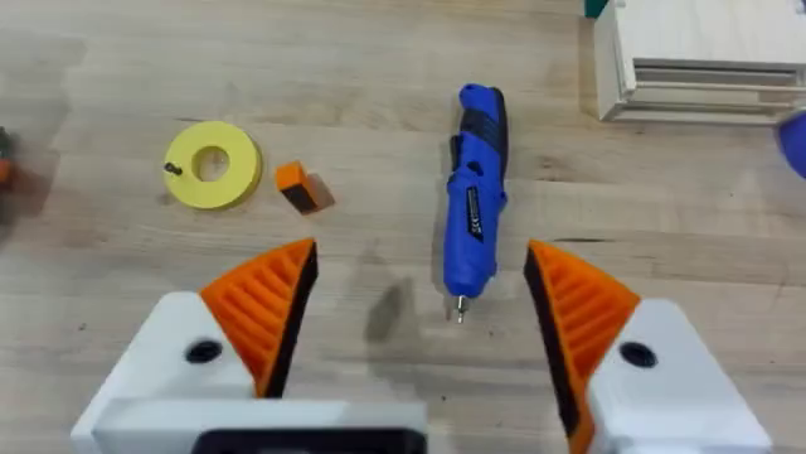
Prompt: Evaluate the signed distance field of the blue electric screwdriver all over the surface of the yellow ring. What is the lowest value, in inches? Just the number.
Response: 7.0

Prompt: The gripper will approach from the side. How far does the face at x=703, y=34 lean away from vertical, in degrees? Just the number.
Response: 85

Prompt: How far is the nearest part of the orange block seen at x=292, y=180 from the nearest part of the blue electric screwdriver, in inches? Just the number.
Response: 4.5

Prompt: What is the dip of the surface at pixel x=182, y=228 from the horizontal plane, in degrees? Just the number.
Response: 0

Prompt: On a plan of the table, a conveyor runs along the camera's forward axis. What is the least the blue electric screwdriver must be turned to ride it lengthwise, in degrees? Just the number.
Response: 9

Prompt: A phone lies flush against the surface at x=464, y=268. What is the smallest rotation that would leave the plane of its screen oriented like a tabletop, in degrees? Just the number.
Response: 13

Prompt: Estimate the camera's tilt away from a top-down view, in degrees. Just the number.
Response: 12

